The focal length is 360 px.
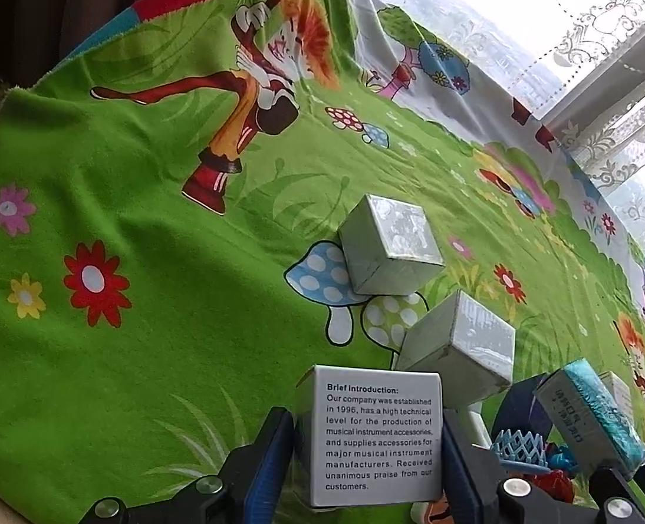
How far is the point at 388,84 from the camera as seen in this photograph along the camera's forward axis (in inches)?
16.18

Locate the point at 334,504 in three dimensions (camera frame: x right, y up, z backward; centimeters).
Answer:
(0.2, -6.3, -8.0)

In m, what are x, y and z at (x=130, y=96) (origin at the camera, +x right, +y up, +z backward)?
(-0.105, 0.093, -0.163)

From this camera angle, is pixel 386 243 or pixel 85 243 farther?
pixel 386 243

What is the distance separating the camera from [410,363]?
159 millimetres

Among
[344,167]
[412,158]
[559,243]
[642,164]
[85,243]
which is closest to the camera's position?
[85,243]

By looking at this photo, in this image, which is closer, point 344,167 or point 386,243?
point 386,243

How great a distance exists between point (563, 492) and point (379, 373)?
14.8cm

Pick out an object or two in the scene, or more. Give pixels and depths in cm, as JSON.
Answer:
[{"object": "green cartoon cloth", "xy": [132, 267], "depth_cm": 14.3}]

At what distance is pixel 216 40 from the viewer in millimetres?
206

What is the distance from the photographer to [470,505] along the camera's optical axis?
63mm

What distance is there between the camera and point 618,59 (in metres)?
0.372

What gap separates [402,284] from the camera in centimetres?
19.0

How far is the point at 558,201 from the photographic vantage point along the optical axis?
479 mm

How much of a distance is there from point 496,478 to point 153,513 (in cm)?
8.5

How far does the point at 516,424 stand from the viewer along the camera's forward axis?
6.49 inches

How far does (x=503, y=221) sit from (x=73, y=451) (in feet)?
1.248

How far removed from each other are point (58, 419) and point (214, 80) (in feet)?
0.643
